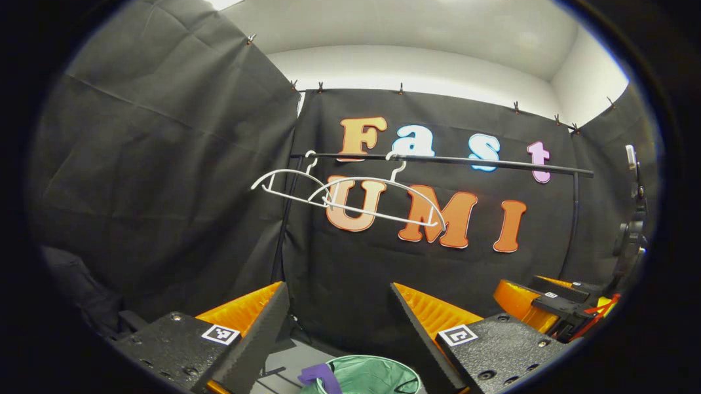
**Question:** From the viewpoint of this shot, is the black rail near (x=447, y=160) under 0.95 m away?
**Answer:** Yes.

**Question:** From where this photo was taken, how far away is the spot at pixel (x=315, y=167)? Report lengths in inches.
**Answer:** 42.7 in.

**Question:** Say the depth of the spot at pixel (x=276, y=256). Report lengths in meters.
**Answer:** 1.082 m.

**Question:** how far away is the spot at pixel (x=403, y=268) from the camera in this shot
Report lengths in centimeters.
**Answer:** 91.4 cm.

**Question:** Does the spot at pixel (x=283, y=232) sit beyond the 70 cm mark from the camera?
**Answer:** Yes.

